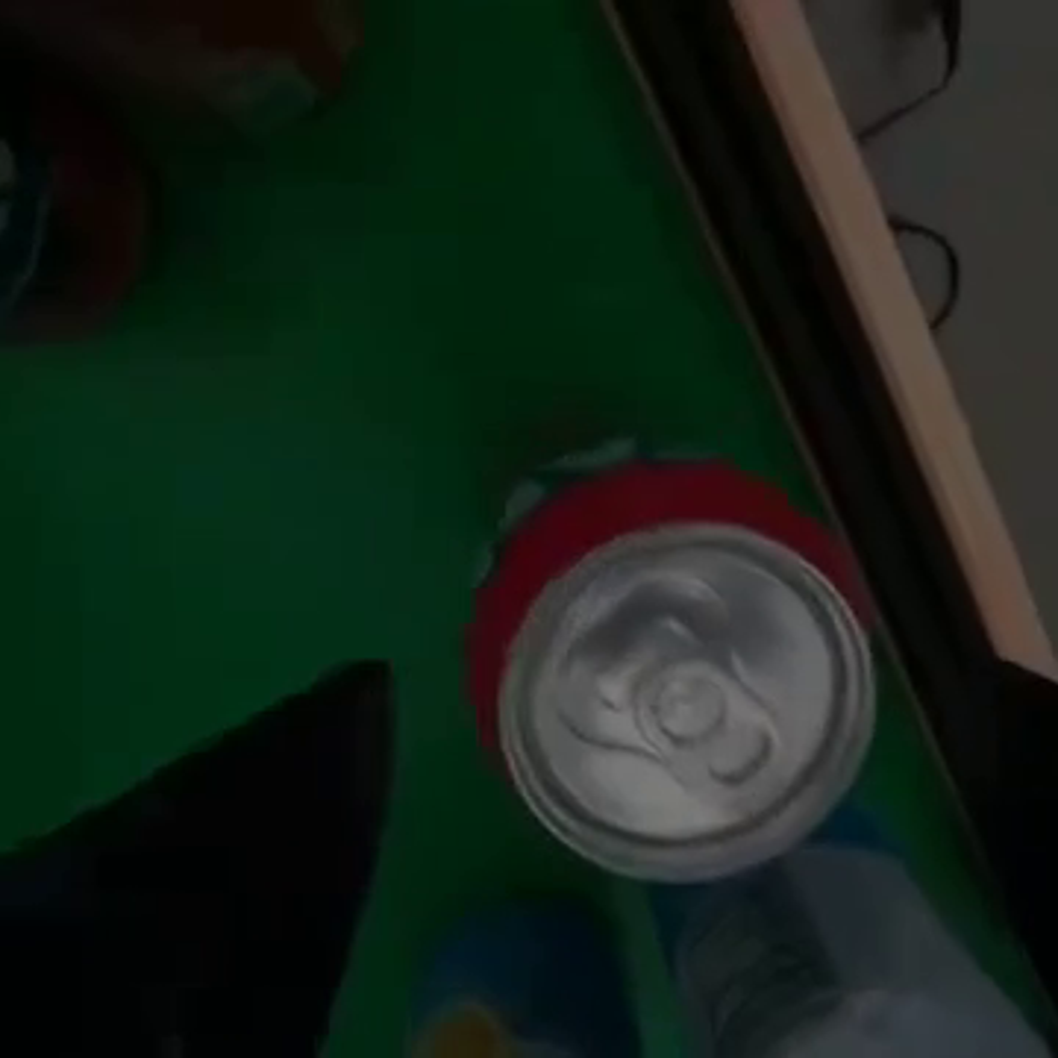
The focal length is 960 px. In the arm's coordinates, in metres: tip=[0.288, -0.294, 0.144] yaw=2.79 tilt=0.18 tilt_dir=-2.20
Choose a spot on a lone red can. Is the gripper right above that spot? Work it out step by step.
Lone red can: at (686, 700)
Going straight down, the gripper lands at: (621, 621)
Gap right in the picture ~ 0.010 m
Gap up in the picture ~ -0.011 m
Picture right, in the arm's axes = (cos(yaw), sin(yaw)) = (cos(2.79), sin(2.79)) = (-0.939, 0.344)
Picture up, in the arm's axes = (-sin(yaw), cos(yaw)) = (-0.344, -0.939)
Move = gap right * picture right + gap up * picture up = 0.010 * (-0.939, 0.344) + (-0.011) * (-0.344, -0.939) = (-0.006, 0.014) m
New position = tip + move = (0.288, -0.294) + (-0.006, 0.014) = (0.282, -0.280) m
Distance to move = sqrt((-0.006)**2 + 0.014**2) = 0.015 m
Lined up (within 0.02 m)? 0.015 < 0.02, so yes
